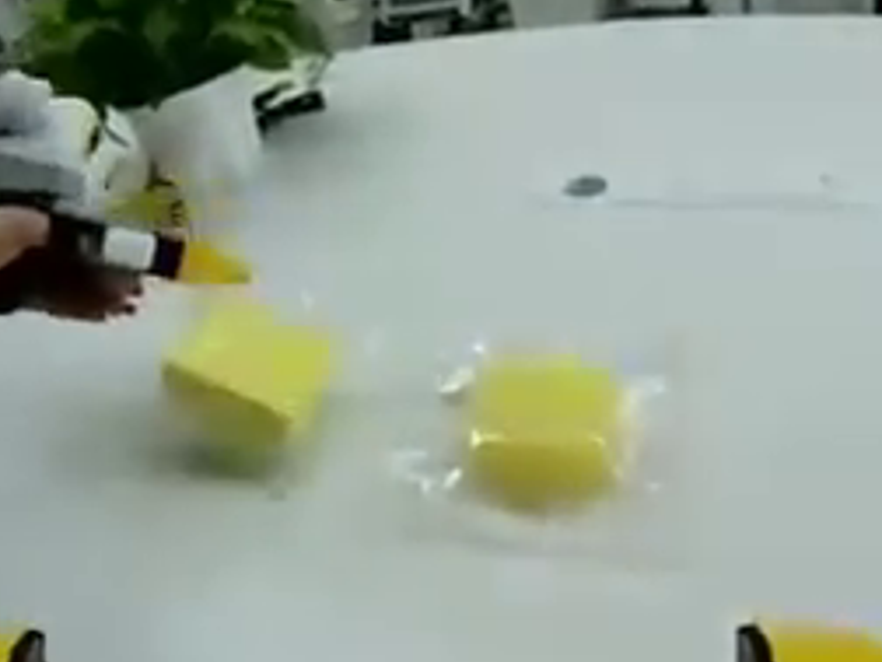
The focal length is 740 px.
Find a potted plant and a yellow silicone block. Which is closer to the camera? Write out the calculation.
Potted plant: pixel (155, 29), depth: about 67.3 cm
Yellow silicone block: pixel (544, 411), depth: about 36.1 cm
Compare the depths: 36.1 < 67.3
Closer: yellow silicone block
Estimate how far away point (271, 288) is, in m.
0.62
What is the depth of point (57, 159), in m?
0.40
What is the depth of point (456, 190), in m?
0.68
